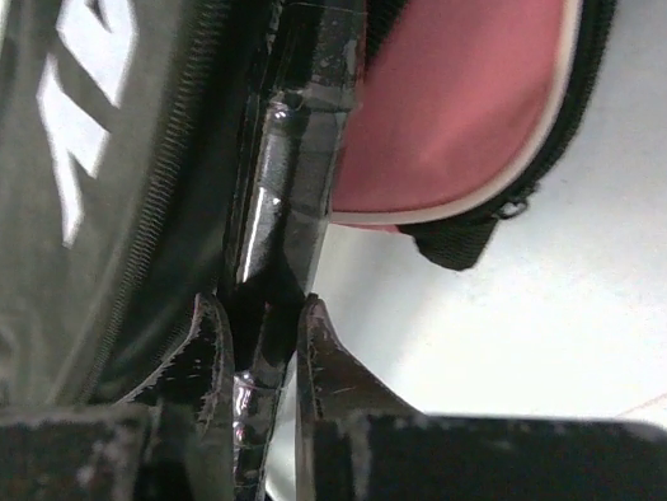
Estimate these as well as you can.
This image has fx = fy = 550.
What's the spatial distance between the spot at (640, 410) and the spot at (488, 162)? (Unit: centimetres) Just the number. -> 9.4
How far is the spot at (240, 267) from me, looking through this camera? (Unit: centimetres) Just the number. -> 12.2
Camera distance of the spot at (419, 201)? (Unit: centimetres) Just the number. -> 14.3
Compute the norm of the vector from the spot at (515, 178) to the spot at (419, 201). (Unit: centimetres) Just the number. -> 2.3
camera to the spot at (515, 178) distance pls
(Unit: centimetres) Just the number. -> 13.5
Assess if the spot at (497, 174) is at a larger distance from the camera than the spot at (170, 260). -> No
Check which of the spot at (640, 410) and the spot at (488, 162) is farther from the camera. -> spot at (640, 410)
